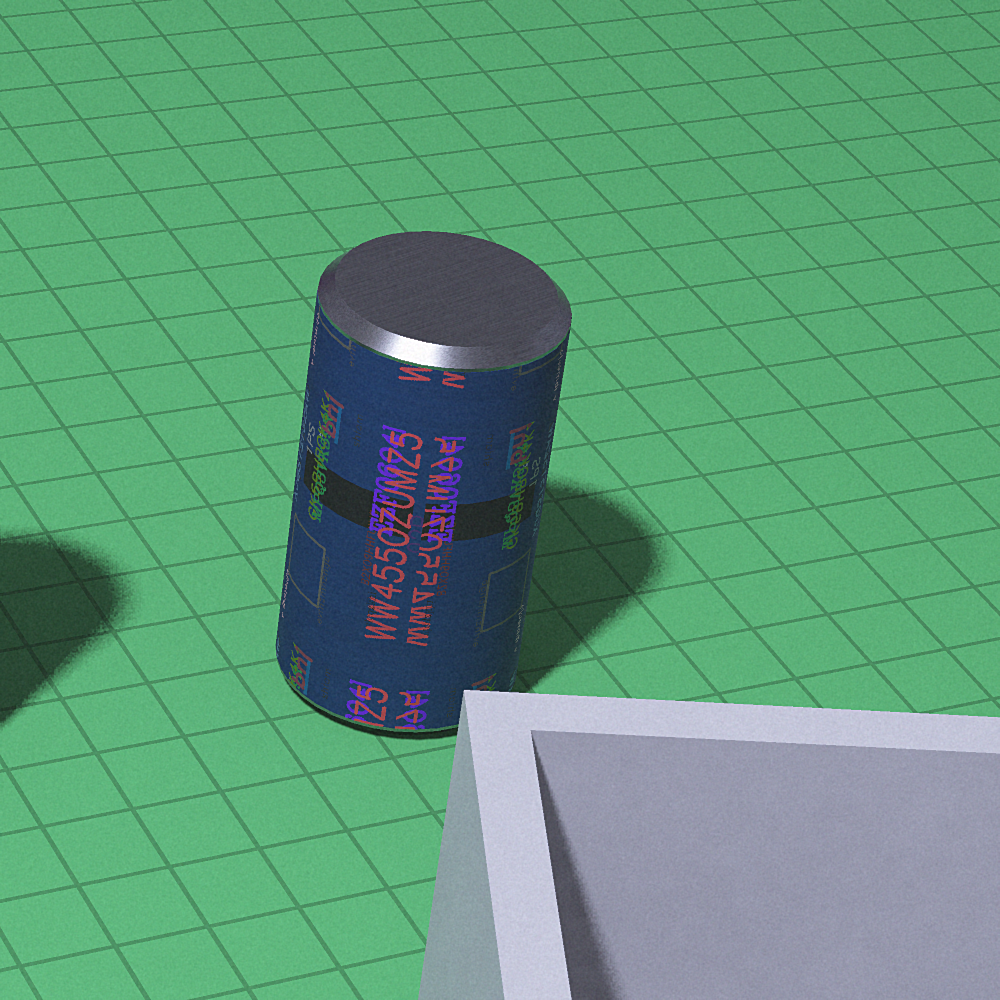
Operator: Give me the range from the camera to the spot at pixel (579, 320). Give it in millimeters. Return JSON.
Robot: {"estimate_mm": 1314}
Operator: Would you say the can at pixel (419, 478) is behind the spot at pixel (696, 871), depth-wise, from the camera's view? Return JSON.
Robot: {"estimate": true}
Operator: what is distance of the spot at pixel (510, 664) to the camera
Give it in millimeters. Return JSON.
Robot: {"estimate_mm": 1125}
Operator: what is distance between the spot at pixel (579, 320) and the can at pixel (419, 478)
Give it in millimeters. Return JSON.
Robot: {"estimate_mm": 253}
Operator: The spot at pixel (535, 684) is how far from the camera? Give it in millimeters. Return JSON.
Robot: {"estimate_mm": 1147}
